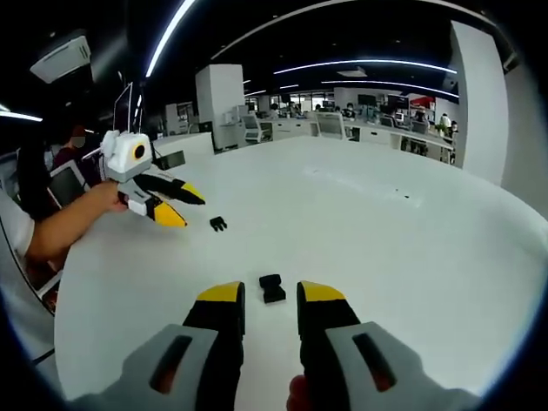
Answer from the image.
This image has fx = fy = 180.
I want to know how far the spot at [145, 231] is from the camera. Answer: 25.5 cm
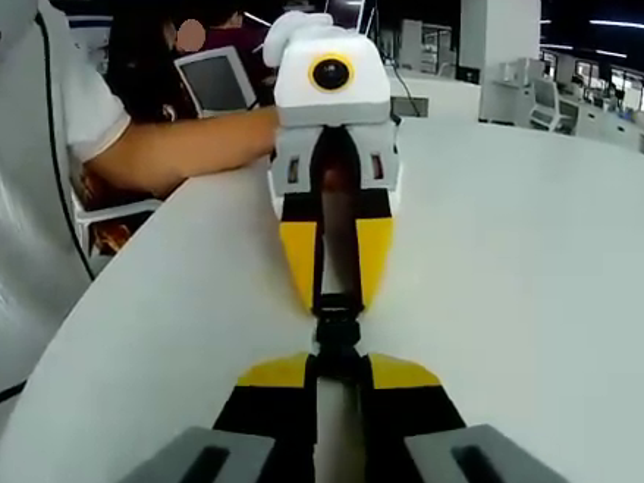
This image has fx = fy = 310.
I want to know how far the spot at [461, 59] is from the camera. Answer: 399.8 cm
